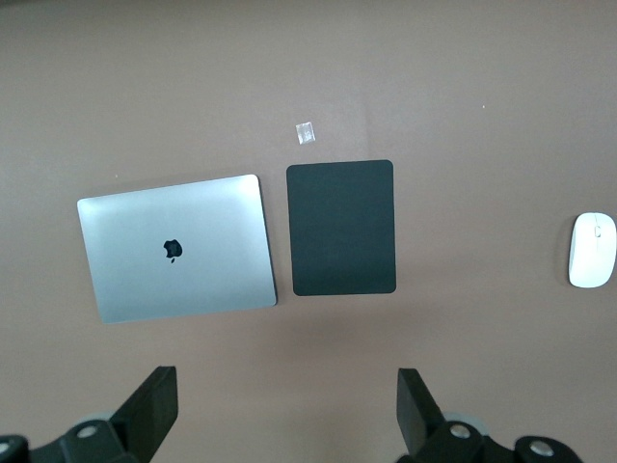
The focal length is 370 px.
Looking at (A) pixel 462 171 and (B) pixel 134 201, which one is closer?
(A) pixel 462 171

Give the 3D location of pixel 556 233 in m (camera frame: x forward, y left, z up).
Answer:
(0.563, -0.372, 0.003)

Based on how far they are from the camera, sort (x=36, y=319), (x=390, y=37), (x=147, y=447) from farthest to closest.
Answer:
(x=36, y=319), (x=390, y=37), (x=147, y=447)

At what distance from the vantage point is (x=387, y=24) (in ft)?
1.79

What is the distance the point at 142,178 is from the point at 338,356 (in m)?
0.43

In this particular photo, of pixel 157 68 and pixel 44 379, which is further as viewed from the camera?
pixel 44 379

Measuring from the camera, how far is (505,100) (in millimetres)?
544

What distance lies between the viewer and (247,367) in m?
0.63

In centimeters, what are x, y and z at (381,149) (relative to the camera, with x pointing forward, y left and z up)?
(56.8, -10.6, 13.0)

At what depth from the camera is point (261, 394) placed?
24.98 inches

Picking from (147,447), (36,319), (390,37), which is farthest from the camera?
(36,319)

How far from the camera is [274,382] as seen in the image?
630mm

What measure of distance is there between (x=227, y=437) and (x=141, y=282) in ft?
1.01

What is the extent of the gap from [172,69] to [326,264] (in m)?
0.39

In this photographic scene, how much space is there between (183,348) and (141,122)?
380 mm

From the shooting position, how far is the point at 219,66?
1.875 ft

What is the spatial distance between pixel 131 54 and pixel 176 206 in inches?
9.75

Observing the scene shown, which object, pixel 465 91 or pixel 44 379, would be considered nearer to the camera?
pixel 465 91

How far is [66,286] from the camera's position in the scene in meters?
0.64

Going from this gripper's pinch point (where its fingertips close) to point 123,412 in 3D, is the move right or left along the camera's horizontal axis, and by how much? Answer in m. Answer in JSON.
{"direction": "left", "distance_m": 0.048}

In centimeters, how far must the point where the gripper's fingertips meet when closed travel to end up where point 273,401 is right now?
52.2

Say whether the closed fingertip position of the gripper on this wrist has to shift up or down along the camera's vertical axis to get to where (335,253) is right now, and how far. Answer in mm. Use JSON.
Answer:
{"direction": "up", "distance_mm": 35}

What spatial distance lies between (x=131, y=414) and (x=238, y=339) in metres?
0.53

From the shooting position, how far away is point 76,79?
593mm

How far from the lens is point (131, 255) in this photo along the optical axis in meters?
0.61

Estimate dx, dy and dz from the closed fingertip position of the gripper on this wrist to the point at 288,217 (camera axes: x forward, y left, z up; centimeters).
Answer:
(42.8, 2.6, 9.1)

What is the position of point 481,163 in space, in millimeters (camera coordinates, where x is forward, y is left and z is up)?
(558, -255, 108)
